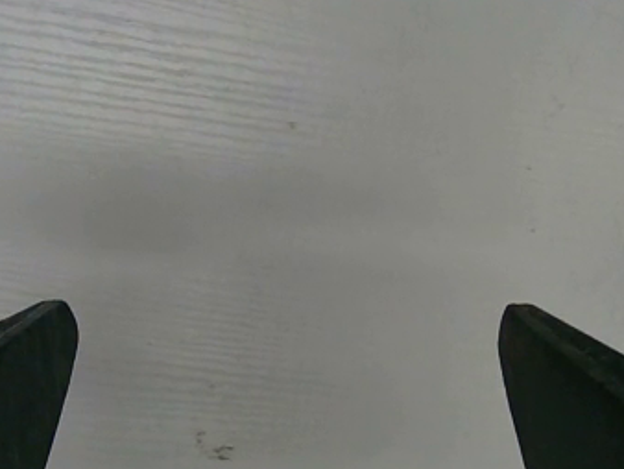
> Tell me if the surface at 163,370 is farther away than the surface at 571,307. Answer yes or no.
no
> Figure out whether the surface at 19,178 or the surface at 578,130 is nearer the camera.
the surface at 19,178
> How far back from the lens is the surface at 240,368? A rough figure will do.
~277 millimetres
